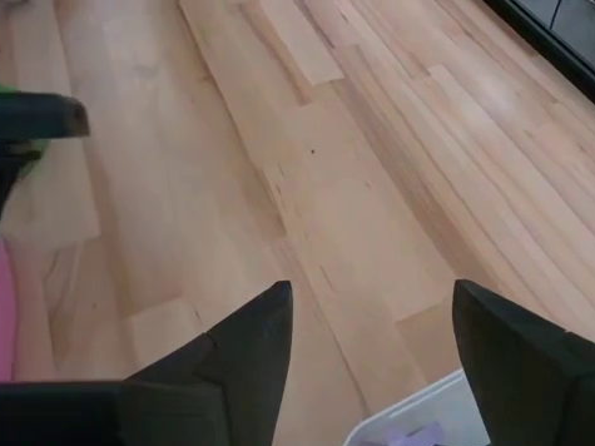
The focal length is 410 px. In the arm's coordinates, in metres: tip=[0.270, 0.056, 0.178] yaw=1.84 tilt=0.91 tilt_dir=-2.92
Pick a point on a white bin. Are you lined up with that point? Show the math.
White bin: pixel (444, 402)
Going straight down, the gripper lands at: (339, 407)
Error right in the picture ≈ 0.057 m
Error up in the picture ≈ -0.004 m
Picture right, in the arm's axes = (cos(yaw), sin(yaw)) = (cos(1.84), sin(1.84)) = (-0.266, 0.964)
Picture up, in the arm's axes = (-sin(yaw), cos(yaw)) = (-0.964, -0.266)
Move = error right · picture right + error up · picture up = 0.057 · (-0.266, 0.964) + (-0.004) · (-0.964, -0.266) = (-0.011, 0.056) m
Goal = tip + move = (0.270, 0.056) + (-0.011, 0.056) = (0.259, 0.112) m
Length of the move = √((-0.011)² + 0.056²) = 0.057 m
Lined up (within 0.02 m)? 0.057 ≥ 0.02, so no
